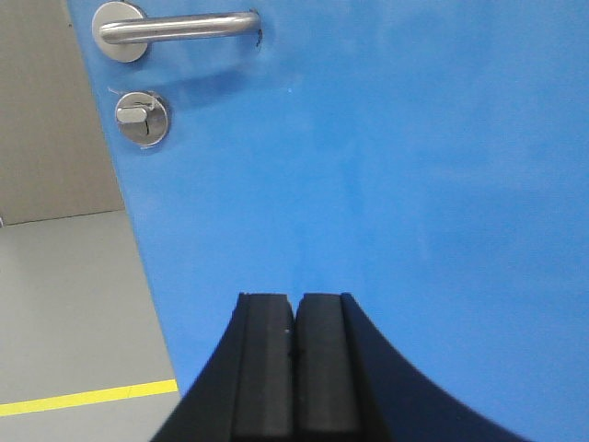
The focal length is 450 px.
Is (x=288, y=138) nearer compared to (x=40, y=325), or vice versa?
(x=288, y=138)

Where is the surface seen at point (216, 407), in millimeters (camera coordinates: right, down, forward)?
(-13, 34, 77)

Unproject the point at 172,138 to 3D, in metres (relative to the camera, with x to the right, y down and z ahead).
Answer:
(-0.121, -0.067, 0.458)

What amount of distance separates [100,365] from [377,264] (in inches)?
56.93

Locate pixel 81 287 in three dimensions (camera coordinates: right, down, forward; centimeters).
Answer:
(-99.9, 38.8, 216.3)

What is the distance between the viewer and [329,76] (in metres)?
0.43

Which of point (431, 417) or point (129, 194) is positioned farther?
point (129, 194)

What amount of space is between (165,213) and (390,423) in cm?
45.3

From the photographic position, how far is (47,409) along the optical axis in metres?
1.45

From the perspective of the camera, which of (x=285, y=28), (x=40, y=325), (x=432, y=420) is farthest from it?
(x=40, y=325)

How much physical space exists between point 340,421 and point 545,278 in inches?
20.08

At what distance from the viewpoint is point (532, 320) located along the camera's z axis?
532 mm

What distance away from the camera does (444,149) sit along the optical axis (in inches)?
17.88

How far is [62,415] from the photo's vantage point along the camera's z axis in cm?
141.7

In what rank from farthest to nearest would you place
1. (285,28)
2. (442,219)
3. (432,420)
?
(442,219), (285,28), (432,420)

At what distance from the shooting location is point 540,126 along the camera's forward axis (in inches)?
17.36

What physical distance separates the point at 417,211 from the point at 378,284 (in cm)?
9.8

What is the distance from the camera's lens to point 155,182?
48.0 centimetres

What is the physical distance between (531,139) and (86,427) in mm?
1440

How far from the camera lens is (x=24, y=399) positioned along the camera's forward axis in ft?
4.96

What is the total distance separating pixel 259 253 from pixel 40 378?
1478 millimetres

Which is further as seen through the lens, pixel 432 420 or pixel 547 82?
pixel 547 82

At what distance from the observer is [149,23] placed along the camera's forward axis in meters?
0.35
